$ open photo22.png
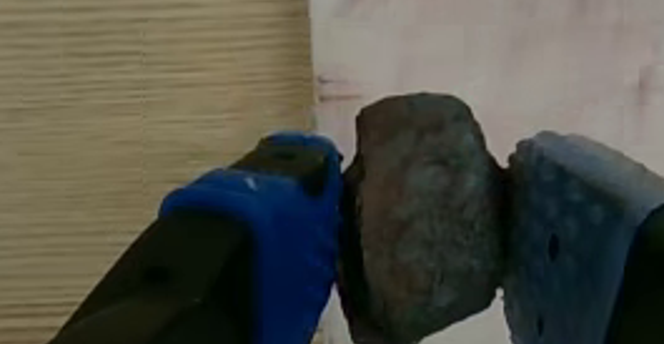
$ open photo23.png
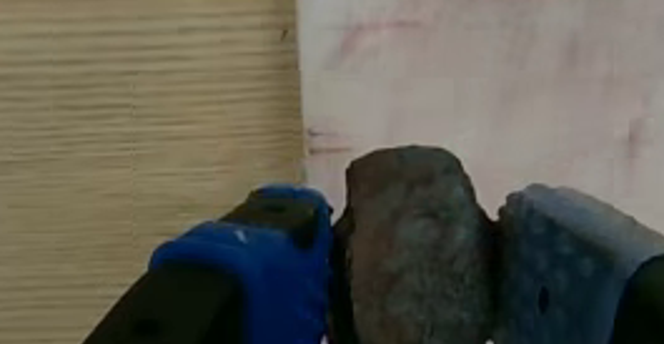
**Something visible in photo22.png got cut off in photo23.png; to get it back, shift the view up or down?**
Down.

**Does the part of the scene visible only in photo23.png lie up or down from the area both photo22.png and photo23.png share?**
Up.

